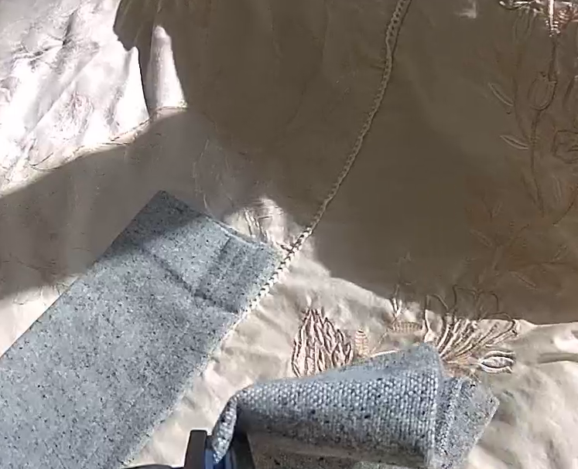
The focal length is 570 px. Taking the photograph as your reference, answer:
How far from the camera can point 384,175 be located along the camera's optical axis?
37.0 cm

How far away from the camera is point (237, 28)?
473 millimetres

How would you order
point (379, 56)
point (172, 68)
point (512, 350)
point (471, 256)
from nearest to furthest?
point (512, 350) < point (471, 256) < point (379, 56) < point (172, 68)

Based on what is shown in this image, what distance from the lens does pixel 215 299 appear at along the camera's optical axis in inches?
15.06

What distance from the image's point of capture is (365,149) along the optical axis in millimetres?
381

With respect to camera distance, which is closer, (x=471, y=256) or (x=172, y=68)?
(x=471, y=256)

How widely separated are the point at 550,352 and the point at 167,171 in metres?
0.326

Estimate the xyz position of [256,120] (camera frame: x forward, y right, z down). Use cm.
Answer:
(45.2, -2.4, -9.0)

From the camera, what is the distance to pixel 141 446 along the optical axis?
0.337m

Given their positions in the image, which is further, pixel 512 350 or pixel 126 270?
pixel 126 270

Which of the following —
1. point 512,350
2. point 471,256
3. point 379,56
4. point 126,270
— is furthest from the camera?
point 126,270

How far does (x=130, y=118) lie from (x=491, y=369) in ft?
1.276

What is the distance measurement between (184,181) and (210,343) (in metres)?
0.151

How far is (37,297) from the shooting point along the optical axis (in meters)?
0.438

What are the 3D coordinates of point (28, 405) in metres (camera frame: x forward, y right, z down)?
(0.385, -0.194, 0.126)

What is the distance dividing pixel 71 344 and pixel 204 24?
0.303m

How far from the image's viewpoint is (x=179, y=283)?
0.404m

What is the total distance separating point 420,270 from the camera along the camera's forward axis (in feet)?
1.106

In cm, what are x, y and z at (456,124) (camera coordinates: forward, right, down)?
(33.6, 10.2, -6.8)

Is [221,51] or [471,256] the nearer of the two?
[471,256]

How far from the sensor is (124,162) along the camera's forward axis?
493 millimetres

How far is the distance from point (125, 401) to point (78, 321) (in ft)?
0.287

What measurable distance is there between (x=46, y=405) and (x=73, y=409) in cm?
2.7
